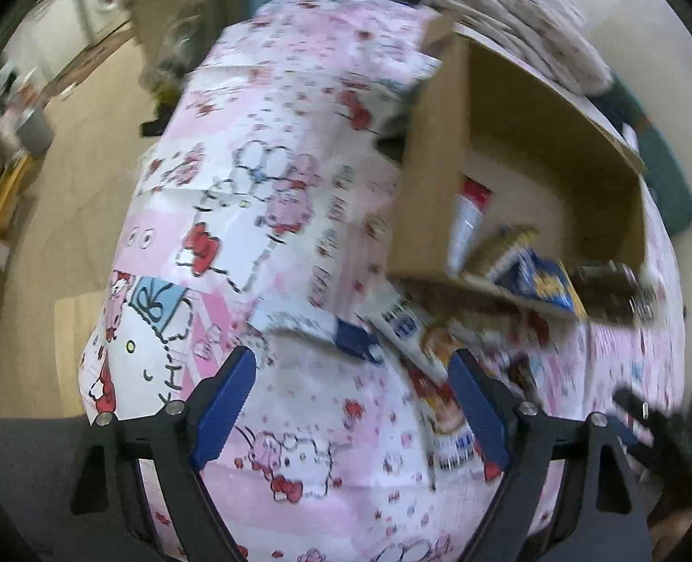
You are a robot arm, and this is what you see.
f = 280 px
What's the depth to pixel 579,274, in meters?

0.228

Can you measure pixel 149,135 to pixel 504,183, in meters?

0.660

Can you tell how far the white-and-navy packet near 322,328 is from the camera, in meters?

0.174

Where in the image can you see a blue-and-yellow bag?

541,280

